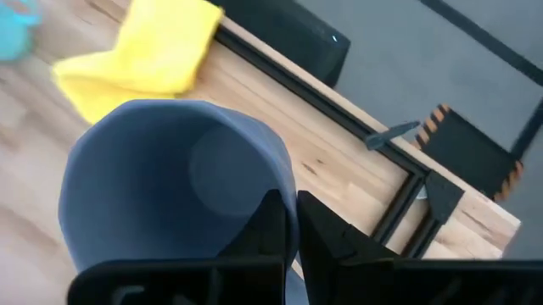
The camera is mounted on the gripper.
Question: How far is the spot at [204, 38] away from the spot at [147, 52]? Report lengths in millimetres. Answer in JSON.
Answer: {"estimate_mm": 83}

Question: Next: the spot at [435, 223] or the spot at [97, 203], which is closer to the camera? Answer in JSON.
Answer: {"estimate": "spot at [97, 203]"}

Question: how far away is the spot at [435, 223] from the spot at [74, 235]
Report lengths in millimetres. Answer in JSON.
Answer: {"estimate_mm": 456}

